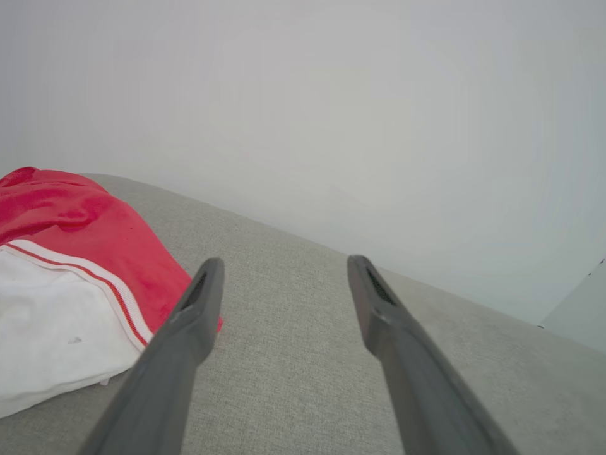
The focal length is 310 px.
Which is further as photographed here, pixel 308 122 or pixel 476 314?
pixel 308 122

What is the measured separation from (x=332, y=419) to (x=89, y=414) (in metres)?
0.174

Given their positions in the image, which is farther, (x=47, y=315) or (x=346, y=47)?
(x=346, y=47)

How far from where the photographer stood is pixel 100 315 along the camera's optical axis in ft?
0.631

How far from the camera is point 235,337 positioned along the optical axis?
271mm

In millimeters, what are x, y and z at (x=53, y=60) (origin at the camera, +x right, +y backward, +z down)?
(-458, -543, -308)

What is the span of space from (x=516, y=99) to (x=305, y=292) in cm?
51.3

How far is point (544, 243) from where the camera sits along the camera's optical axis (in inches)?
26.30

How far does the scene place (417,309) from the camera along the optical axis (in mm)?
421

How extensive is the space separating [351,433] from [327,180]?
46.0cm

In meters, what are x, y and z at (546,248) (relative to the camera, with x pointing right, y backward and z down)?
(0.526, -0.673, 0.046)

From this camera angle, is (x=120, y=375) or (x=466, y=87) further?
(x=466, y=87)

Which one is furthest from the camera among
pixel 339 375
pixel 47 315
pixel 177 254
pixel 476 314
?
pixel 476 314

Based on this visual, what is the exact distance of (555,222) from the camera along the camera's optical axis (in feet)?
2.121

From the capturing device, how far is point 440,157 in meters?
0.594

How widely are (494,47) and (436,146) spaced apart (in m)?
0.174

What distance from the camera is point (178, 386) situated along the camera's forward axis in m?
0.065

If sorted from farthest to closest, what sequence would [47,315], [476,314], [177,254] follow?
[476,314]
[177,254]
[47,315]

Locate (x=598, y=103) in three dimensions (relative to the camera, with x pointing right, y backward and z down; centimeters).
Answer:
(52.3, -55.1, -22.0)

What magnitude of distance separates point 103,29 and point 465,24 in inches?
23.87

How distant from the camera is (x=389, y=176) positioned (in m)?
0.612

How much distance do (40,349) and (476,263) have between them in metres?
0.751

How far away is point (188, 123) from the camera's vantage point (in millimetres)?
580
